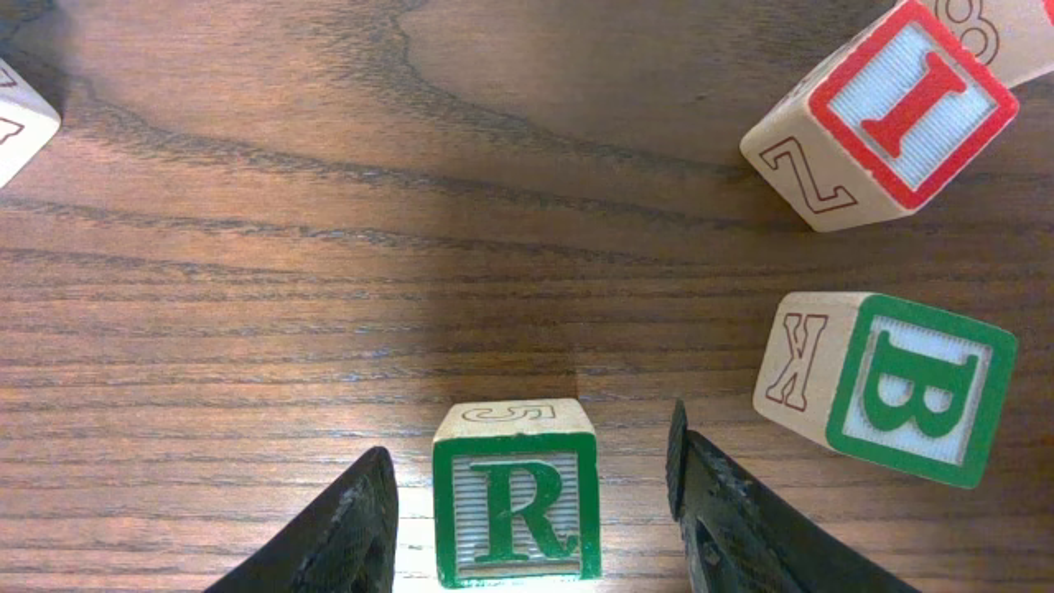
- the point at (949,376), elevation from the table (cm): 3.2
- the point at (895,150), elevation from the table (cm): 3.2
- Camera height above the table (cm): 12.7
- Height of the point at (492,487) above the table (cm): 3.1
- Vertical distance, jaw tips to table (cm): 3.2
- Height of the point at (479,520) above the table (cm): 3.1
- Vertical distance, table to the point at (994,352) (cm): 3.2
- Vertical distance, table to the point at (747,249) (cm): 0.0
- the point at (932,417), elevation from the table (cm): 3.2
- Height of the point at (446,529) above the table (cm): 3.1
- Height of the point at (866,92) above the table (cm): 3.2
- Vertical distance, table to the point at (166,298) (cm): 0.0
